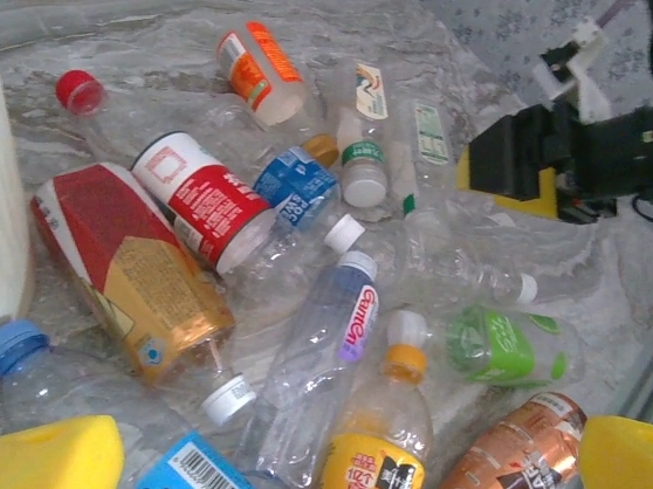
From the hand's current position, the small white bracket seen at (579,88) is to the right.
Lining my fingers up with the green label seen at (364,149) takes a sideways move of 14 mm right.
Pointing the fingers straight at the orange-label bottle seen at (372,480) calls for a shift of 14 mm right and 149 mm down.
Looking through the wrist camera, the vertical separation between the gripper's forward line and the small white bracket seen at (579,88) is 48 mm up.
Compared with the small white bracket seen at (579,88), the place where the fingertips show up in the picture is lower.
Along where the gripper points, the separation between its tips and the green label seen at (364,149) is 360 mm.
